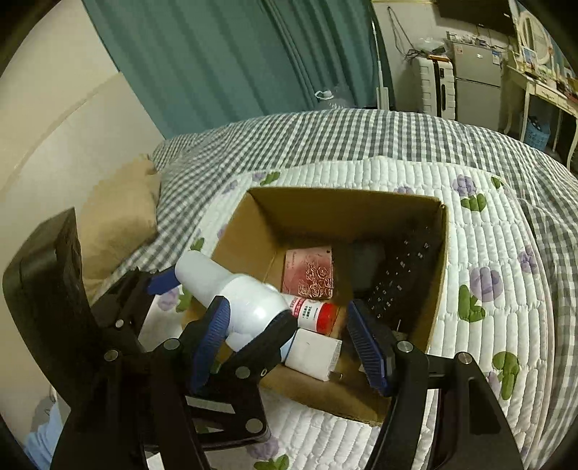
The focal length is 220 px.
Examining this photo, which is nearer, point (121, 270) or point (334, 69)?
point (121, 270)

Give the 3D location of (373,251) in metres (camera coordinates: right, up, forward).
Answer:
(0.094, -0.009, 0.234)

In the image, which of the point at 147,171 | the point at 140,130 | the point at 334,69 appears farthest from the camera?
the point at 334,69

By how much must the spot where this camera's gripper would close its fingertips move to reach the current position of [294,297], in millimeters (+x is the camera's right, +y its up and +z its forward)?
(6, -28, 128)

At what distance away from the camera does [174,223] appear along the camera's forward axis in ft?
1.189

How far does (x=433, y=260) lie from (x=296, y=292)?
0.577ft

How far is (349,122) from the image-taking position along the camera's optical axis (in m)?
0.421

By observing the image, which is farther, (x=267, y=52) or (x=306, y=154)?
(x=267, y=52)

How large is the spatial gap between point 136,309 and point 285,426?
0.709 ft

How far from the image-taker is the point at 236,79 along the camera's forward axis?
1.185 meters

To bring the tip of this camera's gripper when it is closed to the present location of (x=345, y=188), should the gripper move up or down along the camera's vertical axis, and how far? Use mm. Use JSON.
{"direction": "up", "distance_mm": 88}

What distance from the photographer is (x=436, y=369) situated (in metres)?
0.061

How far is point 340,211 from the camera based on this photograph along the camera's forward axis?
23.5 cm

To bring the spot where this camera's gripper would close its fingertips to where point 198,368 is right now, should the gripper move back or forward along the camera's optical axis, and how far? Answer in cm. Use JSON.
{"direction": "back", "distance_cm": 5.9}

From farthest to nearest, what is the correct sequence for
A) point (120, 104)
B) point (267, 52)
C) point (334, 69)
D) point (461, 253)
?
point (334, 69), point (267, 52), point (120, 104), point (461, 253)

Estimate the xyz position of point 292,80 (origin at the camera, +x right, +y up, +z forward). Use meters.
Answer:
(0.039, 1.603, 1.767)

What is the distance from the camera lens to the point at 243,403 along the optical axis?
0.079 metres

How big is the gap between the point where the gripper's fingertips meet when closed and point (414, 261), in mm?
115

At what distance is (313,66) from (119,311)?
238.3 cm

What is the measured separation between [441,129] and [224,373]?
1.630 ft

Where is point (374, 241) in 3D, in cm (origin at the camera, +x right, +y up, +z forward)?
(9.9, 0.2, 24.4)

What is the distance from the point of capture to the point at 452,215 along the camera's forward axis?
24.7 cm

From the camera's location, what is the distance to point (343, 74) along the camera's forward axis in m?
1.639

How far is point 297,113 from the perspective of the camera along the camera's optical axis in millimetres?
540

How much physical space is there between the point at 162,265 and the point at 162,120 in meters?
0.925

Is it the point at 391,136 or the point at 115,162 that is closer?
the point at 391,136

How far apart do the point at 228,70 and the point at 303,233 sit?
56.66 inches
